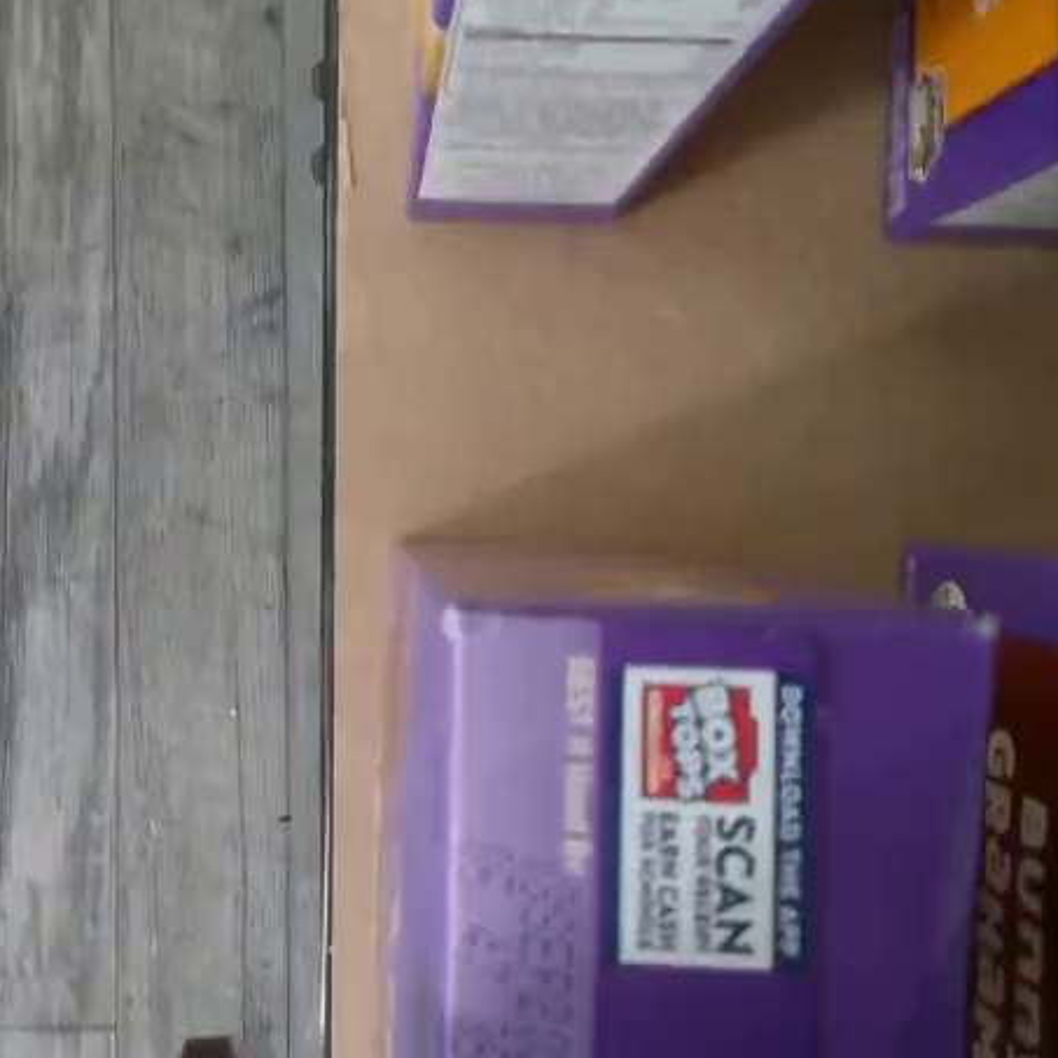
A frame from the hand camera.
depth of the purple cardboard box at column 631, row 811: 11.9 centimetres
